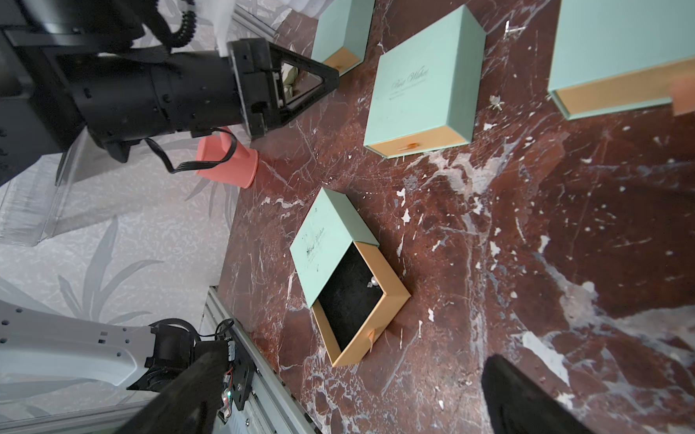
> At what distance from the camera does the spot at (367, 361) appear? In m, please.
It's 0.248 m away.
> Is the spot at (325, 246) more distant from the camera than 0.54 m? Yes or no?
no
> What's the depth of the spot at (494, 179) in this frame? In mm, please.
It's 189 mm away.
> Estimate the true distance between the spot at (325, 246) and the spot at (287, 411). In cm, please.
I'd say 21.1 cm.
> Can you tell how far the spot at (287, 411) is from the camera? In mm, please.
Approximately 333 mm.
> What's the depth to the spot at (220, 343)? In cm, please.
It's 49.8 cm away.
